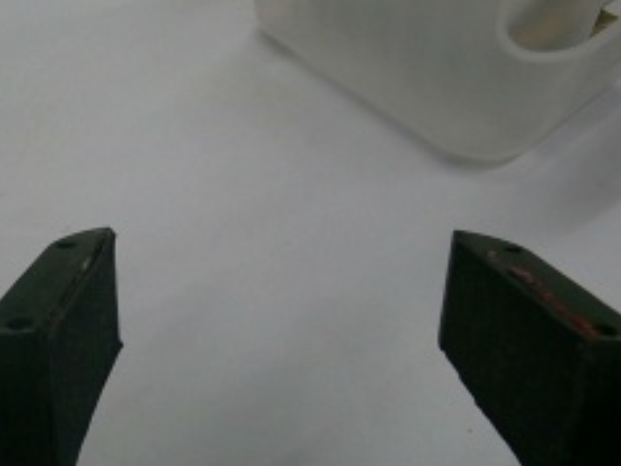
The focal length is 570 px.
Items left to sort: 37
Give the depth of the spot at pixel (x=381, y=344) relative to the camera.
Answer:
Roughly 167 mm.
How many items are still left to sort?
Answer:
37 items
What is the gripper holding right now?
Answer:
Nothing, it's empty
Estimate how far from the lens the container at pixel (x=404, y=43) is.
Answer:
I'd estimate 189 mm.
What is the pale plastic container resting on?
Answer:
The pale plastic container is resting on a plain white surface.
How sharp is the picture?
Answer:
Somewhat soft and grainy
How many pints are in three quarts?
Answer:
6 pints
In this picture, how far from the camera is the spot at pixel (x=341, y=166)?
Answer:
The depth is 208 mm.
